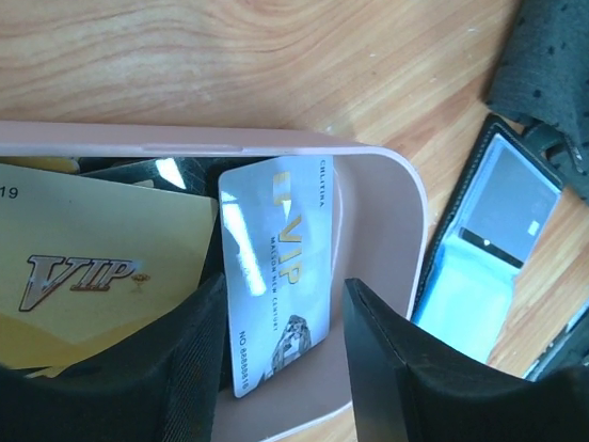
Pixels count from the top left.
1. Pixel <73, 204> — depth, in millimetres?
approx. 129 mm
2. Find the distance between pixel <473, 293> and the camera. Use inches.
approx. 10.9 in
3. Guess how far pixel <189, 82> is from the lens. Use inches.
approx. 5.8 in
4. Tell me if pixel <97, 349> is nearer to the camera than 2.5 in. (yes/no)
no
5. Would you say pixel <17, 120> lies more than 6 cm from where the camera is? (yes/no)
yes
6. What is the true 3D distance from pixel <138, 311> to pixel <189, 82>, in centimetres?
approx. 7.5 cm
